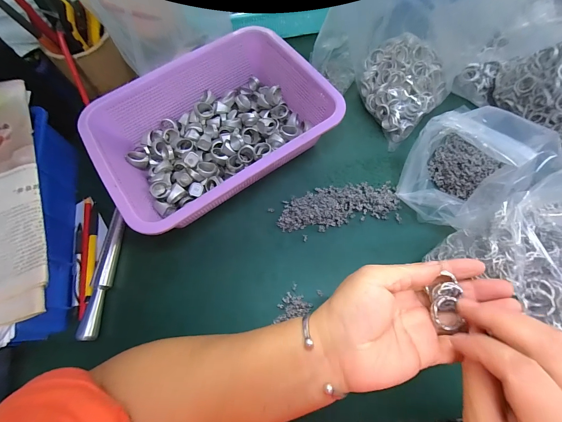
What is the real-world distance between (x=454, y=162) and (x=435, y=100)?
10.1 cm

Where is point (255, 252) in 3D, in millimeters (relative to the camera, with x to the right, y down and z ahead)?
(-33, 54, 369)

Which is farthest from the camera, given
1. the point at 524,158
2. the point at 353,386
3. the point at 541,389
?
the point at 524,158

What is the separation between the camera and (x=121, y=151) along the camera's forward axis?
1.255 feet

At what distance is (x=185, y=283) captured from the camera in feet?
1.16

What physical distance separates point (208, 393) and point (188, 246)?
20.7cm

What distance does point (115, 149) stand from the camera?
14.71 inches

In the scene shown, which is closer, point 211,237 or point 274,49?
point 211,237

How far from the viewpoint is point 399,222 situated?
0.38 meters

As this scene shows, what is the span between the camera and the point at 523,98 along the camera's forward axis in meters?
0.38

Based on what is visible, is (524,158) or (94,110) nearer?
(524,158)

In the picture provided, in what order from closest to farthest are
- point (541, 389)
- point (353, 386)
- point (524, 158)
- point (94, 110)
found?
point (541, 389)
point (353, 386)
point (524, 158)
point (94, 110)

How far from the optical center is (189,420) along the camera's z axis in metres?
0.19

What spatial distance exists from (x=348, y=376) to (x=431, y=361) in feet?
0.20

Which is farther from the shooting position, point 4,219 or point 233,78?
point 233,78

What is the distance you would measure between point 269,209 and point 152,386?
0.24 m

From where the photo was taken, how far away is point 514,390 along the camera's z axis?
0.471 feet

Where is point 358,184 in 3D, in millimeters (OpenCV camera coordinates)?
(112, -39, 403)

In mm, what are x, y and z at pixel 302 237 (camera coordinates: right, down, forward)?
(28, 36, 375)

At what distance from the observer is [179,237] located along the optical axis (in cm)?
37.1

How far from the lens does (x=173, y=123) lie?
422 mm

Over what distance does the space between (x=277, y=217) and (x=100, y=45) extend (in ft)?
1.19

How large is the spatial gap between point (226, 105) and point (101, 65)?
0.20 metres
